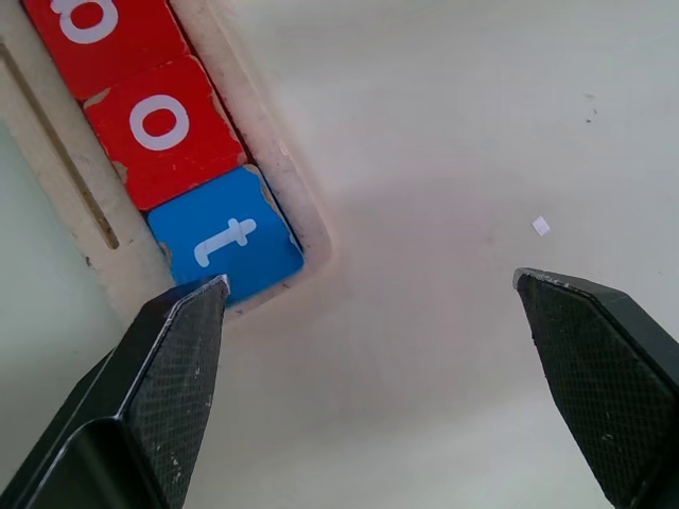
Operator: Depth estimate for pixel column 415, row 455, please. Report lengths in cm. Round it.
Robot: 12 cm
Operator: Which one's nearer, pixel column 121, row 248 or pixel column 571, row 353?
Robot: pixel column 571, row 353
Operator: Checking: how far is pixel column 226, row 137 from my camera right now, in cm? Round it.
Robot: 11 cm
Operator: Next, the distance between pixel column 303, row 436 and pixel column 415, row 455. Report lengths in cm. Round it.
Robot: 3 cm
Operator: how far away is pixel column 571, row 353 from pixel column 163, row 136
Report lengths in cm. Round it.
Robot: 11 cm
